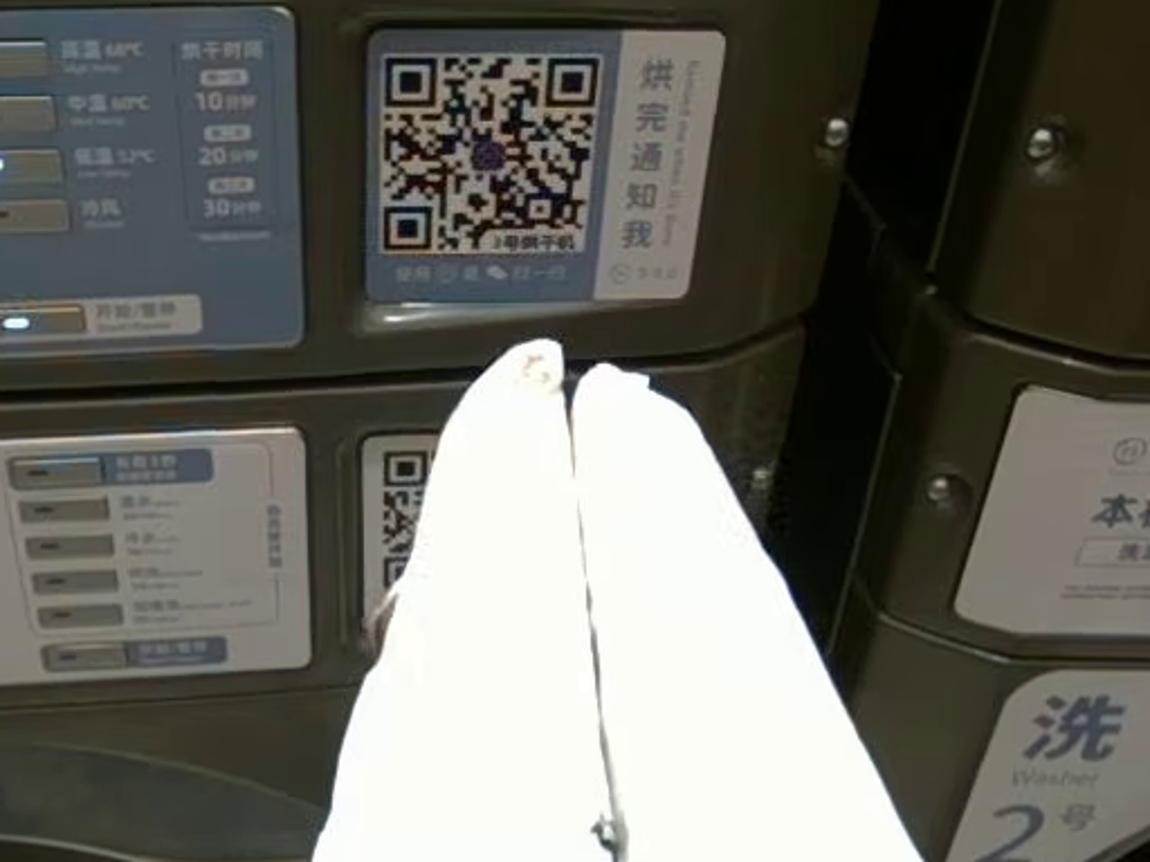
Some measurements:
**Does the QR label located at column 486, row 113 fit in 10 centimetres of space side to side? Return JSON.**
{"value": true}

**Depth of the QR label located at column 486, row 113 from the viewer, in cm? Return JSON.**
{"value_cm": 40.9}

